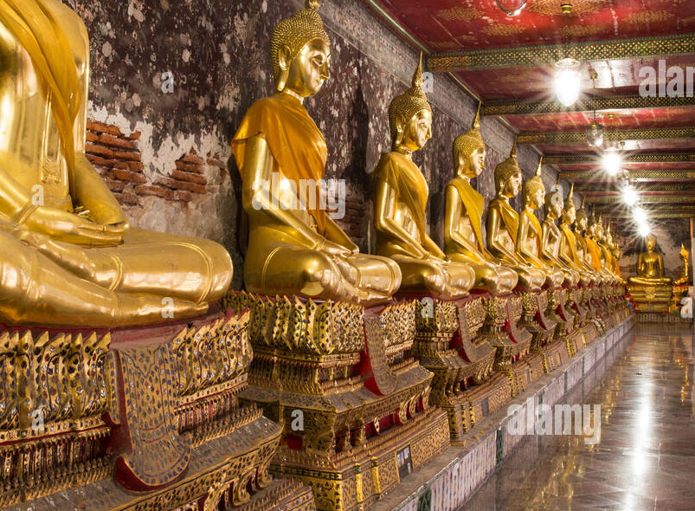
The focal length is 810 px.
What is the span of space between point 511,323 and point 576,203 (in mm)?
15429

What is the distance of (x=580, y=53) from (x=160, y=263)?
5.98m

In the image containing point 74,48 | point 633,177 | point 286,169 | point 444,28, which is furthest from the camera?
point 633,177

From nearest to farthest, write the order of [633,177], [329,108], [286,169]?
[286,169]
[329,108]
[633,177]

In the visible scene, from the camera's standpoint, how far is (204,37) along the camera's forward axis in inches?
163

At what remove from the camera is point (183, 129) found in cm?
398

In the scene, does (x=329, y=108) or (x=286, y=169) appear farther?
(x=329, y=108)

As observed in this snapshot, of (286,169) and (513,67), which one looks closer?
(286,169)

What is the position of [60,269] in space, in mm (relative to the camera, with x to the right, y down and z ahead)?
(-726, 36, 2000)

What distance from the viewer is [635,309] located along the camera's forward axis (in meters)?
24.4

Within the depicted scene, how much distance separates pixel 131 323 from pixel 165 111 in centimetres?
187

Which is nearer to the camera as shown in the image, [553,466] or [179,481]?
[179,481]

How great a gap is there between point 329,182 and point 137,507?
155 inches

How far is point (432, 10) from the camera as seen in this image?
21.6 ft

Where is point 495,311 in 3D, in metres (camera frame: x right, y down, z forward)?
(1.04, 0.39, 5.78)

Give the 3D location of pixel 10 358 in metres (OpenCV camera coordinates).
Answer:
(-0.74, 0.22, 1.73)

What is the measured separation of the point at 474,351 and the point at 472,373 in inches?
5.7

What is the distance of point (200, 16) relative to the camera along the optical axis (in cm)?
409

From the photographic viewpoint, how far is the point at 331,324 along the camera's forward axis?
10.2 feet

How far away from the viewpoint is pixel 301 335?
3060 mm

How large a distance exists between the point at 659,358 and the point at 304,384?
10.1 metres

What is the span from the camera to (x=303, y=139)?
13.8 ft

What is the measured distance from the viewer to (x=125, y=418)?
1.98 meters
